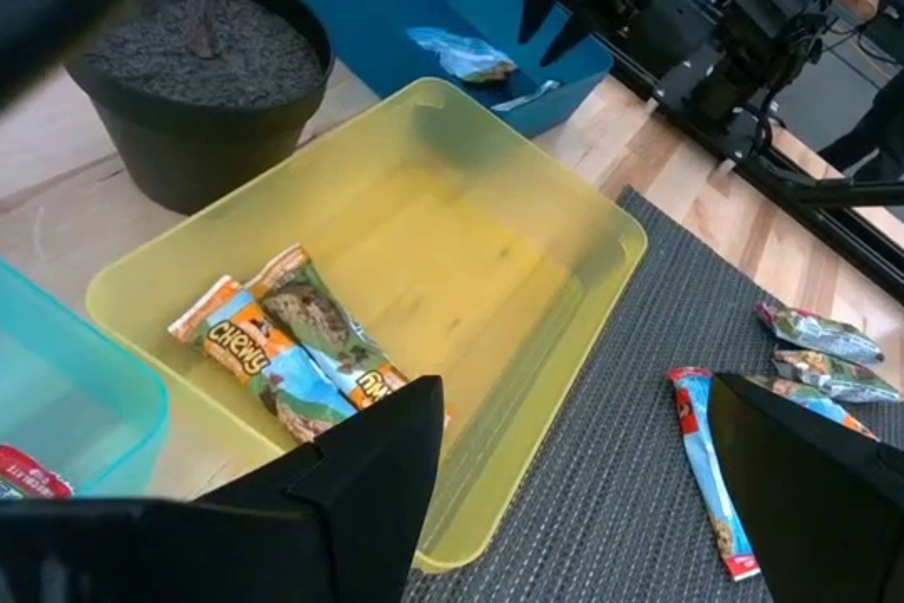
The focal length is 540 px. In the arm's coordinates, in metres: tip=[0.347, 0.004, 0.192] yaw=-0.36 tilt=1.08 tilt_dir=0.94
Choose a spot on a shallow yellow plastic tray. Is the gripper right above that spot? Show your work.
Shallow yellow plastic tray: at (477, 253)
Where the gripper would land: (359, 587)
Offset right in the picture ≈ 0.037 m
Offset up in the picture ≈ 0.216 m
Picture right, in the arm's axes = (cos(yaw), sin(yaw)) = (cos(-0.36), sin(-0.36)) = (0.936, -0.352)
Picture up, in the arm's axes = (-sin(yaw), cos(yaw)) = (0.352, 0.936)
Move = offset right × picture right + offset up × picture up = 0.037 × (0.936, -0.352) + 0.216 × (0.352, 0.936) = (0.111, 0.189) m
Goal = tip + move = (0.347, 0.004) + (0.111, 0.189) = (0.458, 0.193) m
Distance to move = √(0.111² + 0.189²) = 0.219 m
Lined up (within 0.02 m)? 0.219 ≥ 0.02, so no
